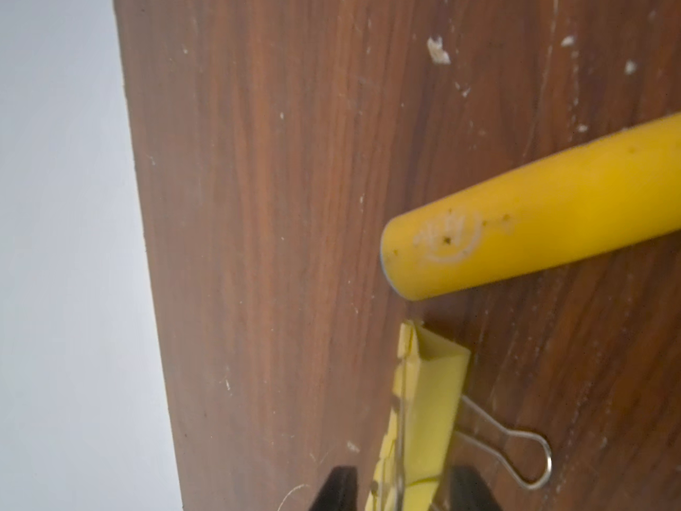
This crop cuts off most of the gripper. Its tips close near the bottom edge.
forward distance from the jaw tips along the approach axis to the yellow clip near (411,506):
2.6 cm
the yellow clip near (411,506) horizontal offset from tool tip:
right 1.0 cm
the yellow clip near (411,506) vertical alignment error from the tool axis, hand camera:
down 4.6 cm
